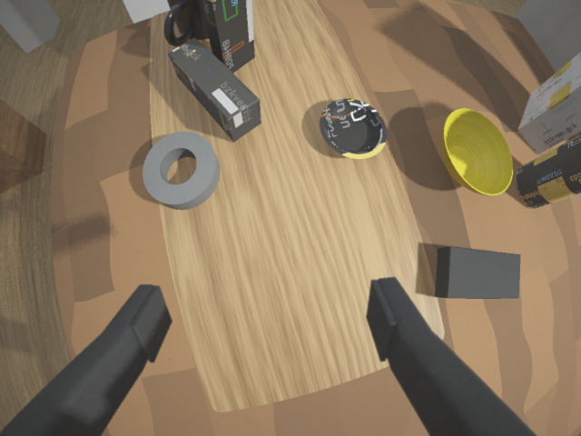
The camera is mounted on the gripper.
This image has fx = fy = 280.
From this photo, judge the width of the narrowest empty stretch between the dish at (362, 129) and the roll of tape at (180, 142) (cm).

8.9 cm

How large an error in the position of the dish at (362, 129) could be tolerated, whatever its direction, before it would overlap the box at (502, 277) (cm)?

10.0 cm

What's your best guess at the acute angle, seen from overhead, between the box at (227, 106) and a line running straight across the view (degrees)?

50°

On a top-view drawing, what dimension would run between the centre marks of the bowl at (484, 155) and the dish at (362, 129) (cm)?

12.0 cm

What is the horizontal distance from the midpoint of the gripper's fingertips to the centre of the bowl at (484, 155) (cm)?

22.0 cm

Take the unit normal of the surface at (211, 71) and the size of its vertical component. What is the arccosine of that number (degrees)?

0°

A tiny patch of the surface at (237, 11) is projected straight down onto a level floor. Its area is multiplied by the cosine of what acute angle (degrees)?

90°

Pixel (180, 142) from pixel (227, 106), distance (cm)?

5.0 cm

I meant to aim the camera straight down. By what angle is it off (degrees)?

12°

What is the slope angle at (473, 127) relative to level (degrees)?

57°

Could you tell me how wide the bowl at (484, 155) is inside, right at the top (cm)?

8.5 cm

